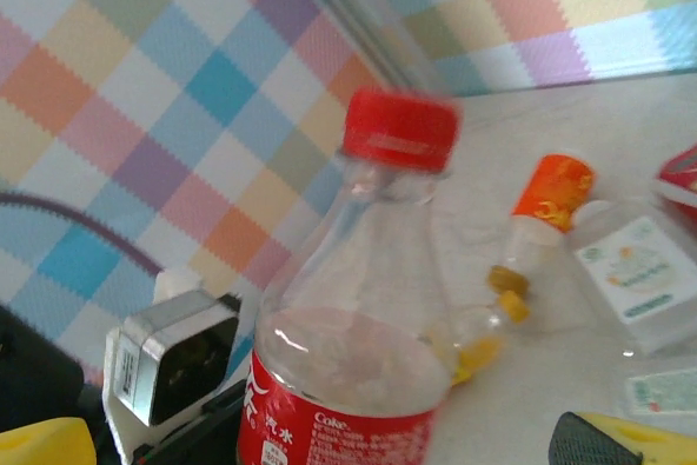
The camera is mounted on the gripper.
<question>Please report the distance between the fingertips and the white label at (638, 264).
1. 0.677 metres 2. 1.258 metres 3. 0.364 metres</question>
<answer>3</answer>
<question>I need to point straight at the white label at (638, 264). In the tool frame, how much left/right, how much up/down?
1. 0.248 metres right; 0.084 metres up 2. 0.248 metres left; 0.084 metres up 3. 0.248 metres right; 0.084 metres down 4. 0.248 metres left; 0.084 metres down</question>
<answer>3</answer>
